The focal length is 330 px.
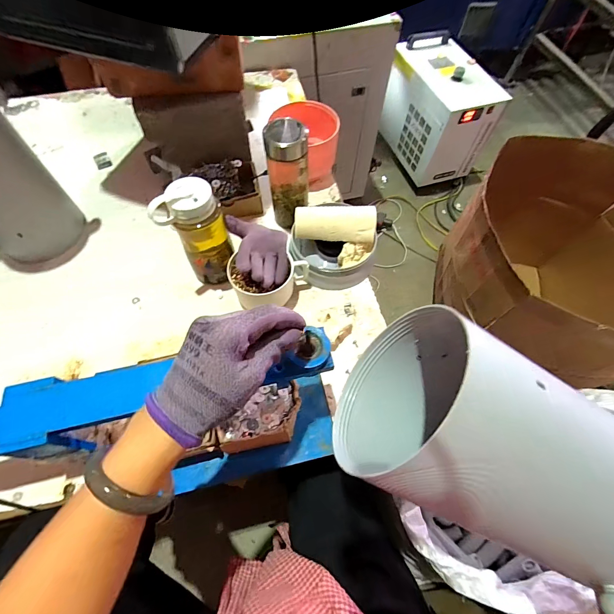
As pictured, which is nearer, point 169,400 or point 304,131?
point 169,400

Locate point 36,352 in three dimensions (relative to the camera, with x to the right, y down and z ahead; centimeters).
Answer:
(-45.3, 7.6, 54.5)

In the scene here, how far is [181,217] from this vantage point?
1.547 feet

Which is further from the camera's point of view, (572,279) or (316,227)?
(572,279)

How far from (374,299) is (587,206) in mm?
1164

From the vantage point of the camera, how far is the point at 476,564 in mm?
572

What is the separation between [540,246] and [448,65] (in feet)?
2.986

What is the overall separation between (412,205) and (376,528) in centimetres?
145.8

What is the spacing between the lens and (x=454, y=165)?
1566mm

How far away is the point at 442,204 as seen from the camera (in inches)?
65.77

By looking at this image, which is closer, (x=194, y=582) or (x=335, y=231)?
(x=335, y=231)

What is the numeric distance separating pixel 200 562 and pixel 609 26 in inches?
118.58

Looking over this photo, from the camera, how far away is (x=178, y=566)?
0.945 meters

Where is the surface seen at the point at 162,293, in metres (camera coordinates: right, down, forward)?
(-0.268, -0.026, 0.607)

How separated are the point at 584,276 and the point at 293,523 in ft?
4.759

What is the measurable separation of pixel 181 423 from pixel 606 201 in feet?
5.047

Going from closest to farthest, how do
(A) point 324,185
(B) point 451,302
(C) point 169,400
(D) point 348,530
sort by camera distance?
(C) point 169,400 < (D) point 348,530 < (A) point 324,185 < (B) point 451,302

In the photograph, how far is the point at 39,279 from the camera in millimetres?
614

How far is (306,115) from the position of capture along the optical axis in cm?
69.7

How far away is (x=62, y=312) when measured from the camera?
582 millimetres

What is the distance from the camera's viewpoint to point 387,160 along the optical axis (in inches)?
69.22

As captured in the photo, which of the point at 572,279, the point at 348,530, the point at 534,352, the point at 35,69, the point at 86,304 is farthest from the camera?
the point at 35,69

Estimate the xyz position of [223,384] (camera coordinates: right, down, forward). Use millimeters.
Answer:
(-62, 58, 242)
